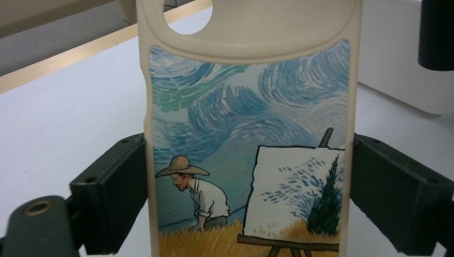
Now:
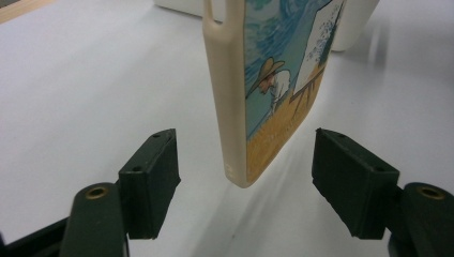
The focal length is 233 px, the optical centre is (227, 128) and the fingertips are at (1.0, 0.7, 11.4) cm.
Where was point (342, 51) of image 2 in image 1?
[434, 115]
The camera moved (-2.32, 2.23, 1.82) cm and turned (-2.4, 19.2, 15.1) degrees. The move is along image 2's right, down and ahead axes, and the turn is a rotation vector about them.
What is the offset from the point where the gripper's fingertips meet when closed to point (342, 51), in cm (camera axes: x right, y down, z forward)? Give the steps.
Same point in image 1: (434, 115)
Lens distortion: small
Corrected for the turn = (434, 115) rotated by (2.4, -19.2, -15.1) degrees = (316, 74)
Disparity in x = 316 − 342 = -26 px
Pixels from centre = 316 − 227 = 89 px
Depth = (focal length × move right − pixels from centre × move ahead) / disparity = (233 × (-2.32) − 89 × 1.82) / (-26) = (-540.56 − 161.98) / (-26) = -702.54 / (-26) = 27.0 cm
Right of the camera = (x − centre x) × depth / focal length = (342 − 227) × 27.0 / 233 = 13.3 cm
Down from the camera = (y − centre y) × depth / focal length = (51 − 128) × 27.0 / 233 = -8.9 cm
From the fingertips = (right, down, depth) − fingertips = (13.3, -8.9, 27.0) − (1.0, 0.7, 11.4) = (12.3, -9.6, 15.6) cm
Between the fingers? no
